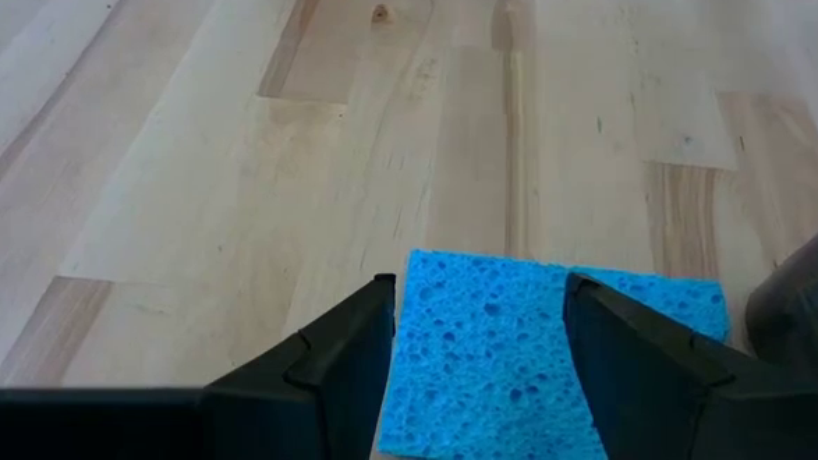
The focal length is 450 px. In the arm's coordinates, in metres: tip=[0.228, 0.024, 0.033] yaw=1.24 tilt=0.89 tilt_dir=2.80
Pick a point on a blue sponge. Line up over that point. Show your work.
Blue sponge: at (478, 363)
Where the gripper would land: (472, 334)
Offset right in the picture ≈ 0.002 m
Offset up in the picture ≈ -0.008 m
Picture right, in the arm's axes = (cos(yaw), sin(yaw)) = (cos(1.24), sin(1.24)) = (0.325, 0.946)
Picture up, in the arm's axes = (-sin(yaw), cos(yaw)) = (-0.946, 0.325)
Move = offset right × picture right + offset up × picture up = 0.002 × (0.325, 0.946) + (-0.008) × (-0.946, 0.325) = (0.008, -0.001) m
Target = tip + move = (0.228, 0.024) + (0.008, -0.001) = (0.236, 0.023) m
Length of the move = √(0.008² + (-0.001)²) = 0.008 m
Lined up before moving (within 0.02 m)? 0.008 < 0.02, so yes
